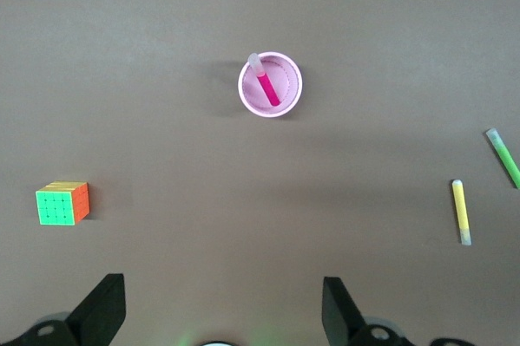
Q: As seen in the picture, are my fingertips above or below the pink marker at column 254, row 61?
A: Below
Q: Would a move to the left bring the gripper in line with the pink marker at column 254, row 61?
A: No
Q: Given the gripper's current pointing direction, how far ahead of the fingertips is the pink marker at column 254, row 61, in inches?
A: 12.0 in
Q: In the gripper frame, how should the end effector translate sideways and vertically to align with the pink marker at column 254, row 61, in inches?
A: Right 0.9 in and up 7.2 in
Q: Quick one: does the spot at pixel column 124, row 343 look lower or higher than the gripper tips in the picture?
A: Lower
